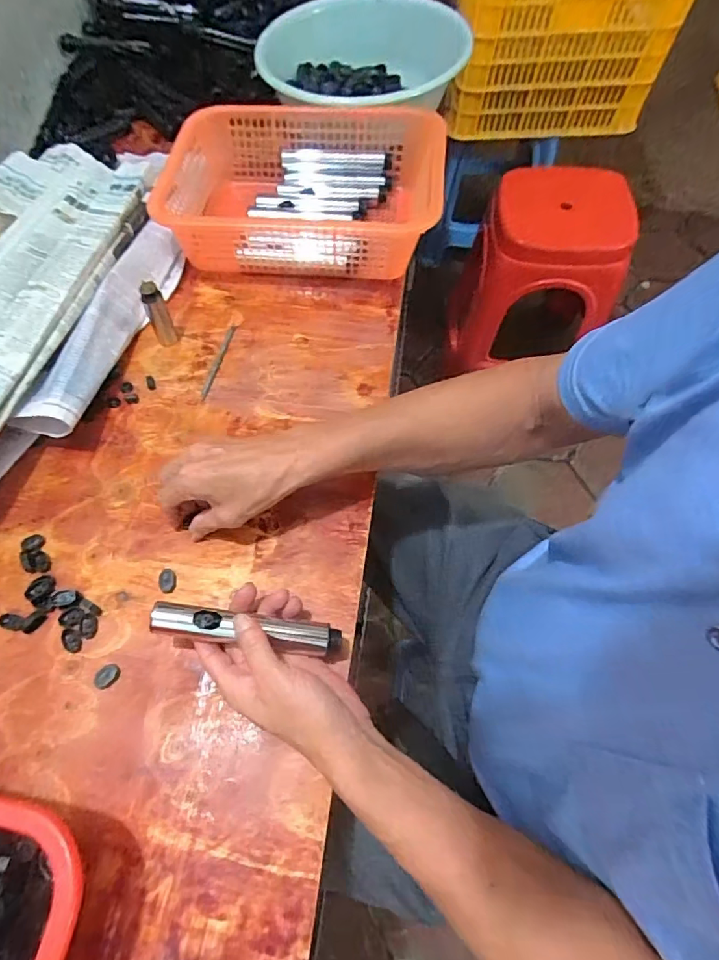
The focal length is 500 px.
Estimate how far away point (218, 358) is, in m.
0.580
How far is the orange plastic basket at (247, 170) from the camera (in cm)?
65.3
